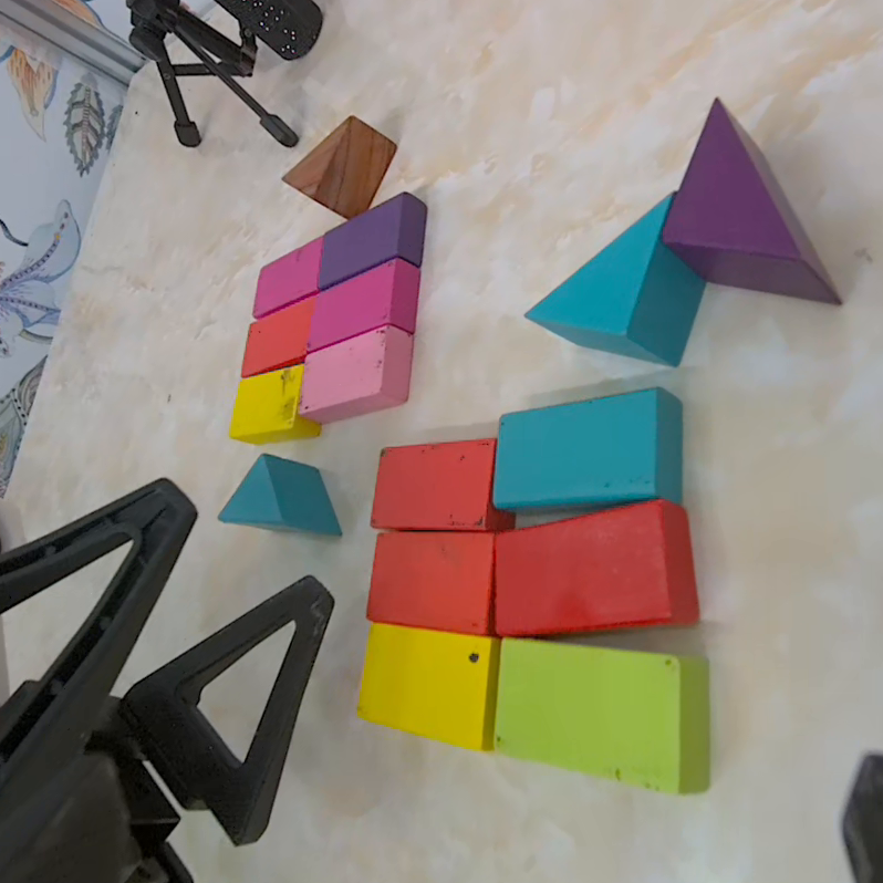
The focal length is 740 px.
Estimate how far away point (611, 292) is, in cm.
21.0
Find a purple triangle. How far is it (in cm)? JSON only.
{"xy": [738, 235], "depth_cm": 19.1}
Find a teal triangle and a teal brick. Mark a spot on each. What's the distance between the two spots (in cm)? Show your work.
Teal triangle: at (627, 299), depth ≈ 20.6 cm
Teal brick: at (598, 452), depth ≈ 21.7 cm
Difference in the image plane ≈ 4.1 cm
Depth difference = 21.7 - 20.6 = 1.1 cm
Total distance = √(difference in the image plane² + depth difference²) = √(4.1² + 1.1²) = 4.2 cm
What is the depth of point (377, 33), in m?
0.404
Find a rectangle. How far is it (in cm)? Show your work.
Position in the image: (605, 714)
Opposite edges: (496, 704), (708, 727)
Apparent size = √((708 - 496)² + (727 - 704)²) = 213 px
Physical size ≈ 6.0 cm
Depth = focal length · physical size / apparent size = 740 · 6.0 / 213 = 20.8 cm
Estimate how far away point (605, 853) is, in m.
0.198
